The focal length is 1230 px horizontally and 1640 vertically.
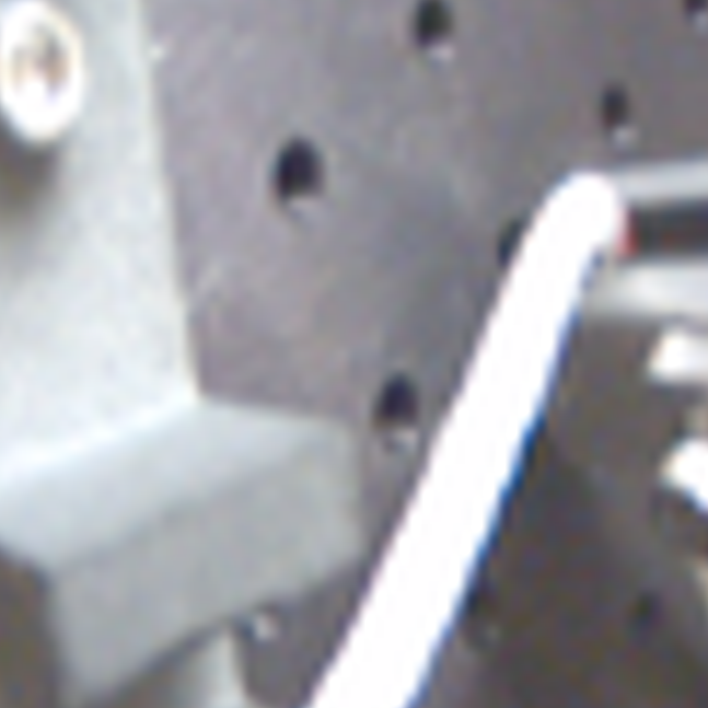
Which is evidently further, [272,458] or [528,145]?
[528,145]

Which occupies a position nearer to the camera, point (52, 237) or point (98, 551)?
point (98, 551)

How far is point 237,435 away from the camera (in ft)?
0.345

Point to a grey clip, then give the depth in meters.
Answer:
[75, 319], 0.112 meters

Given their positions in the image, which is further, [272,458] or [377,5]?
[377,5]

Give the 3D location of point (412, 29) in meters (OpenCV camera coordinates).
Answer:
(0.007, -0.030, 0.149)

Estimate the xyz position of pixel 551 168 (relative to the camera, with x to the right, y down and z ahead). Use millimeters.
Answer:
(26, -18, 156)

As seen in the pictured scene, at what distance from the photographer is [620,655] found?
16.8 centimetres

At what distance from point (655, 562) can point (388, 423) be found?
0.165 feet

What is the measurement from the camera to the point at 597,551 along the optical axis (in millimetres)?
164

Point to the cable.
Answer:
(423, 574)

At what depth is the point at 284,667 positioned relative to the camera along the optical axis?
5.19 inches

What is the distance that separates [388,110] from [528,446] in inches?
1.52

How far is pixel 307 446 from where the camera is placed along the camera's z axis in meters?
0.099

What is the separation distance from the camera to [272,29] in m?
0.128

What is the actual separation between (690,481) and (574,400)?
25 millimetres

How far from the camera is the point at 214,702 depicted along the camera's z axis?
0.121 meters

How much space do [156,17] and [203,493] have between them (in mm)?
43

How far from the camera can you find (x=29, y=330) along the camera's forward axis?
0.109m
